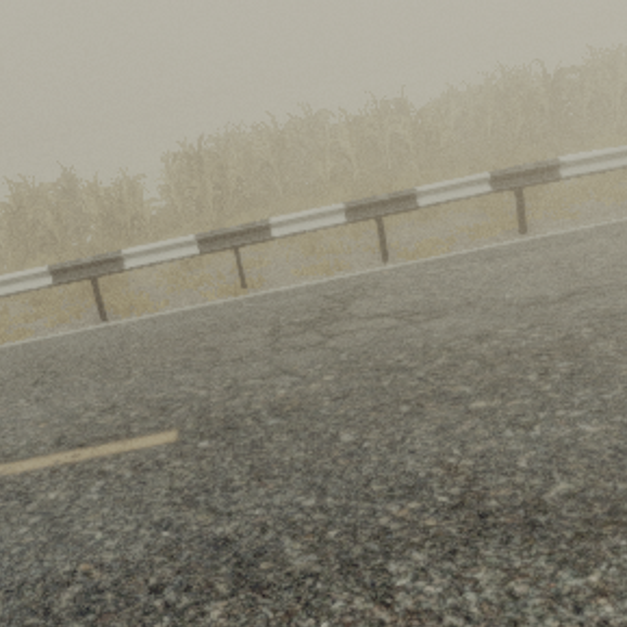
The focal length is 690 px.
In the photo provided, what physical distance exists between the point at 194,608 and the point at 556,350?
12.1 feet

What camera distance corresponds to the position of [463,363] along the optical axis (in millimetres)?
6176

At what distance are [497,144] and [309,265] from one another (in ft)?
23.2

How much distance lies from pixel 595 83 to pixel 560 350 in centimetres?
1189

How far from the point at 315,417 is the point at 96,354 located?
11.0 feet

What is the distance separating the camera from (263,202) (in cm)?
1464

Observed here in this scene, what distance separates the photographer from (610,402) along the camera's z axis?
5.30m

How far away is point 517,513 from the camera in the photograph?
4363mm

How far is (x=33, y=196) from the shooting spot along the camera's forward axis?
13939 millimetres

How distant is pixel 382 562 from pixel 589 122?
1436 cm

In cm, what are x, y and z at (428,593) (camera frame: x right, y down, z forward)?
(57, 145, 389)

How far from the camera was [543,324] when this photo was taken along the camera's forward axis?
6.68 metres

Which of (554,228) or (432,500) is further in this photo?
(554,228)

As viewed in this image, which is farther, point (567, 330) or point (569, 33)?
point (569, 33)

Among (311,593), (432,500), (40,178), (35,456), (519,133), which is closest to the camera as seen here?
(311,593)

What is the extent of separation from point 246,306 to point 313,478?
4.04m

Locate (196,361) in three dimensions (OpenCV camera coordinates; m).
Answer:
(-1.24, 0.47, 7.13)

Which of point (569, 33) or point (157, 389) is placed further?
point (569, 33)

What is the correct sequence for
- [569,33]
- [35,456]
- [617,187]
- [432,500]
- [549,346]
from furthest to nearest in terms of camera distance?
[569,33] → [617,187] → [549,346] → [35,456] → [432,500]

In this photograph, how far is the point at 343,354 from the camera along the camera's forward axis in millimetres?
6715
